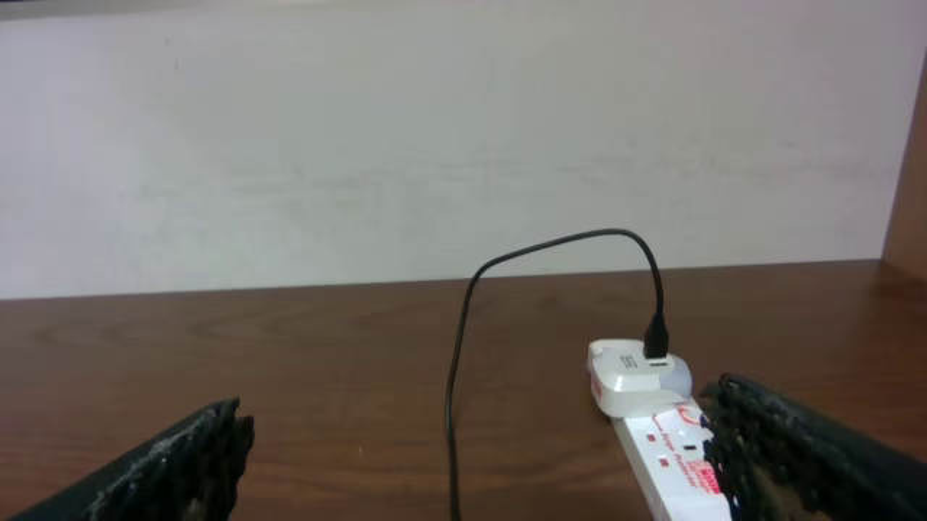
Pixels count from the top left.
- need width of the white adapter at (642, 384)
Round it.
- Approximately 7 centimeters
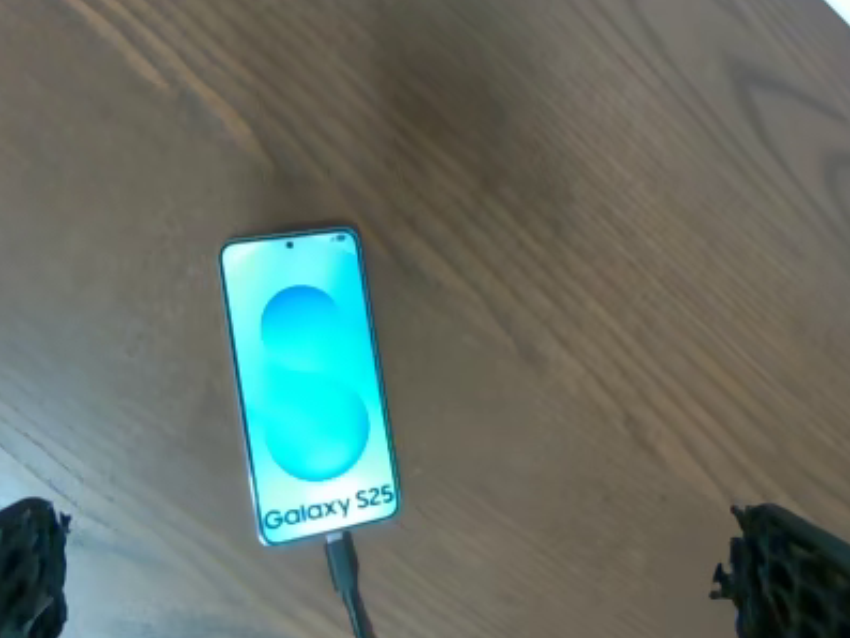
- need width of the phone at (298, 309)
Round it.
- Approximately 7 centimeters
